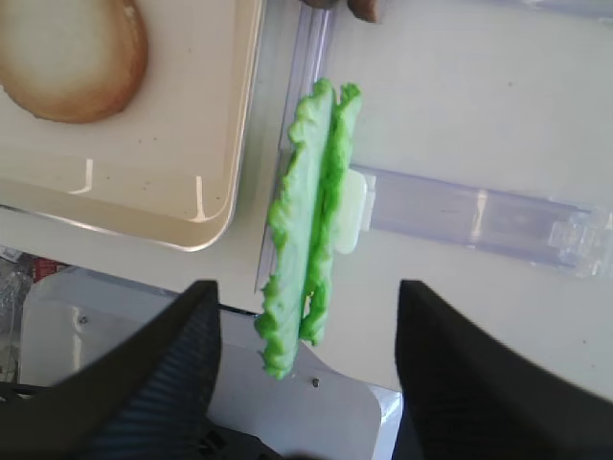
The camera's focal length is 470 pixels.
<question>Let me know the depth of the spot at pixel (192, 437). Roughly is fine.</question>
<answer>10cm</answer>
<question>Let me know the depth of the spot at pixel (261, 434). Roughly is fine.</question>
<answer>58cm</answer>
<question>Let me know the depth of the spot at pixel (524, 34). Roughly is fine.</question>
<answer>24cm</answer>
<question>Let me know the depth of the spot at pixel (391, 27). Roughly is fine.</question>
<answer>25cm</answer>
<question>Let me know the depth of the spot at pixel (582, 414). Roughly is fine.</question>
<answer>6cm</answer>
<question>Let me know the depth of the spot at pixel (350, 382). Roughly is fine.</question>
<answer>54cm</answer>
